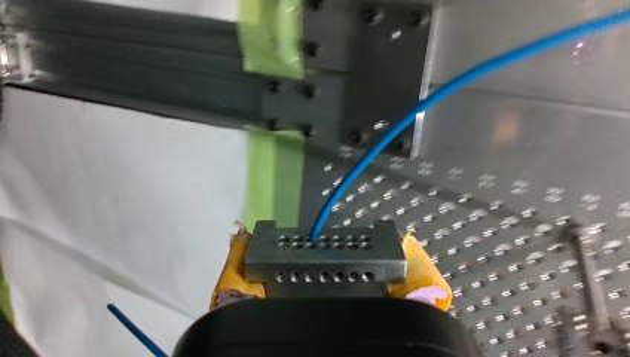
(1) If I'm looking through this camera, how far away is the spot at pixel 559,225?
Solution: 28.4 cm
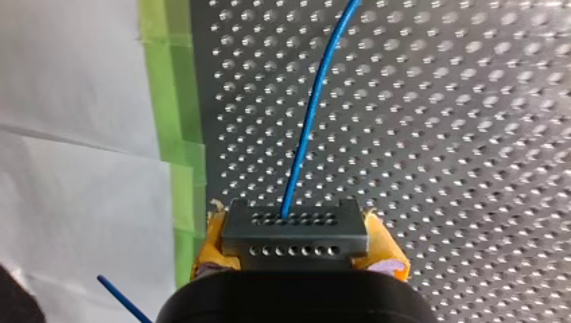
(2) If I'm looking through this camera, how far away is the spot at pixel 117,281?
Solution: 54.7 cm
